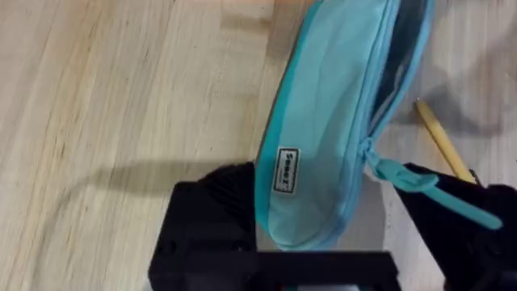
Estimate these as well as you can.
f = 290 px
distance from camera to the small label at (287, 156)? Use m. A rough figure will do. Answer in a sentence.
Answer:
The small label at (287, 156) lies at roughly 0.22 meters from the camera.
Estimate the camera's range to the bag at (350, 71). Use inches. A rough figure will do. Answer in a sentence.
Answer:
Along the camera's viewing axis, the bag at (350, 71) is 8 inches out.
